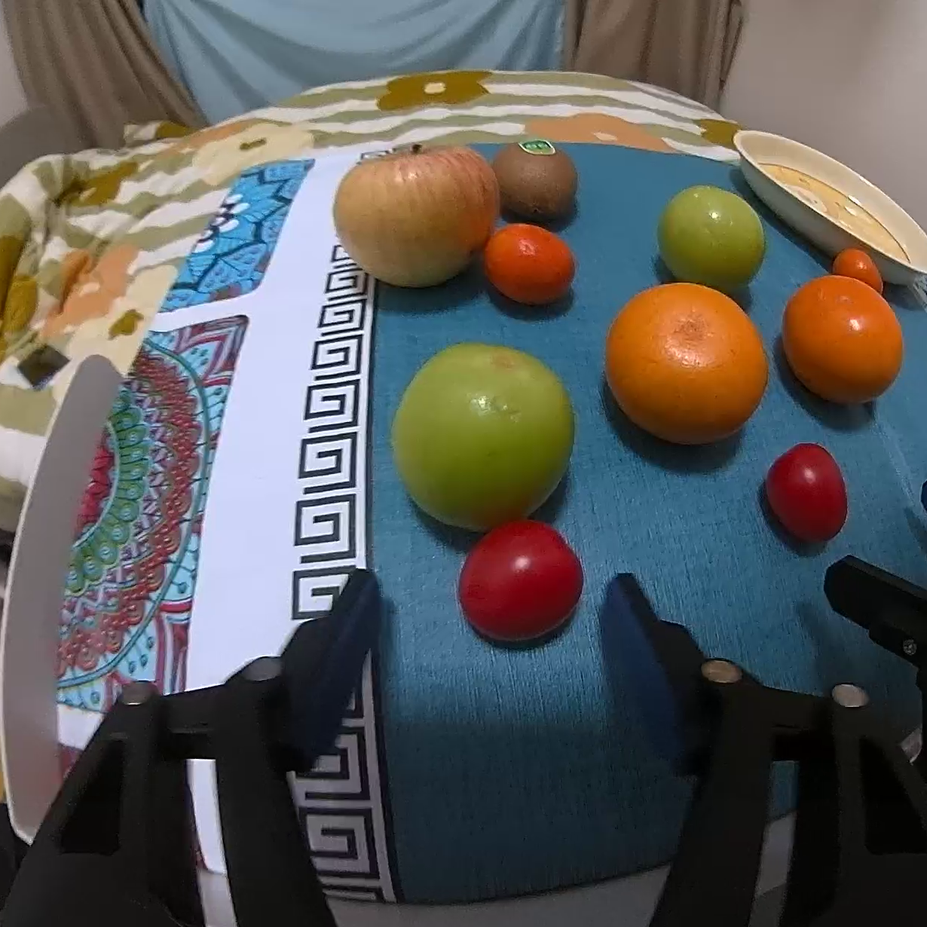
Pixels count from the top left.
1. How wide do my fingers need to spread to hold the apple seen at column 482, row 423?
approximately 49mm
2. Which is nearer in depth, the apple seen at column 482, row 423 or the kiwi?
the apple
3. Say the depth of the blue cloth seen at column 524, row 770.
approximately 109mm
